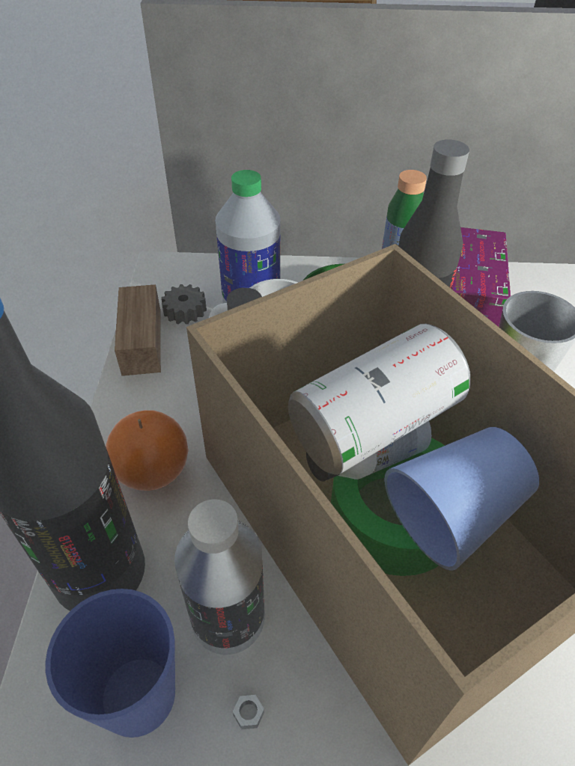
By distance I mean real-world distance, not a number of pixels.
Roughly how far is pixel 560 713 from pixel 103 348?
1.786 meters

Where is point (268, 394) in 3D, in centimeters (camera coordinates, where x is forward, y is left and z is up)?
(56.8, 1.8, -1.1)

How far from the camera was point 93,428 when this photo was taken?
1.232 ft

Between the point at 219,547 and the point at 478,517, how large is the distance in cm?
17.6

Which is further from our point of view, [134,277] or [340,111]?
[340,111]

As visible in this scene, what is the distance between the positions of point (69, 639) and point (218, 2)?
785 millimetres

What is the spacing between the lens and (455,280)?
0.652 meters

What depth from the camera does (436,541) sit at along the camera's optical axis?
469 millimetres

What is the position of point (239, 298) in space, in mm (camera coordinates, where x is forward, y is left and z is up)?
(518, 40, 71)

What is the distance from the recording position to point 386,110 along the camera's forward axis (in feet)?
2.947

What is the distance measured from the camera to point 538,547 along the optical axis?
1.715 ft

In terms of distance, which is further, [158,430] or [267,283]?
[267,283]

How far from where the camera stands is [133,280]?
76.3 centimetres

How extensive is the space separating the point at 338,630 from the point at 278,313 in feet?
0.802

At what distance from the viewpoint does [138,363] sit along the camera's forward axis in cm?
64.7

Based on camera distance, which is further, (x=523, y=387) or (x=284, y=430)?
(x=284, y=430)

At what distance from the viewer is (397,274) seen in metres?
0.540

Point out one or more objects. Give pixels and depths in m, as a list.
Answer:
- cup (114,662): 0.450 m
- block (138,331): 0.648 m
